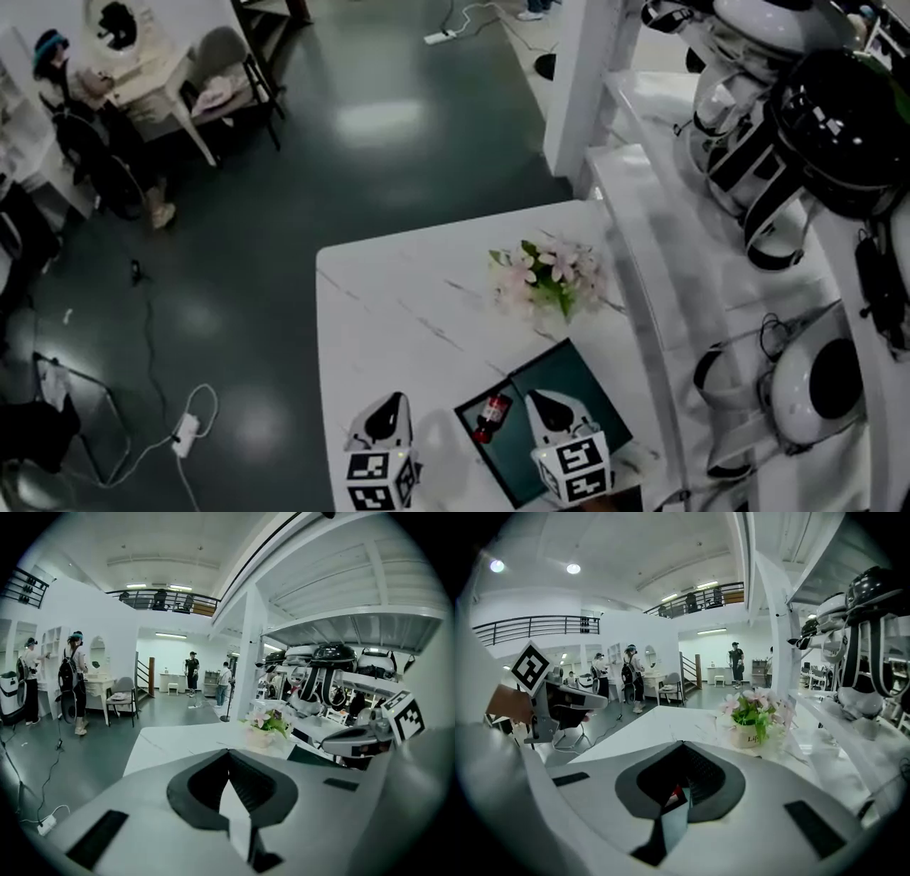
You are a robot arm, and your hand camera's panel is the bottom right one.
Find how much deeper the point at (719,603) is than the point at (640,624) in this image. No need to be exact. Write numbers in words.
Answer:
forty-one centimetres
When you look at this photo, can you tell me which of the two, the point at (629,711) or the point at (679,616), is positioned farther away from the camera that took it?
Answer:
the point at (679,616)
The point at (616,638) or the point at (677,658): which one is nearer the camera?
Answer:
the point at (677,658)
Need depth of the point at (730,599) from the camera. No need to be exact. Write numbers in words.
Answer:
two hundred eighty-two centimetres
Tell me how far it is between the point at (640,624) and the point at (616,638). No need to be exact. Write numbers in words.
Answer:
one hundred twenty-two centimetres
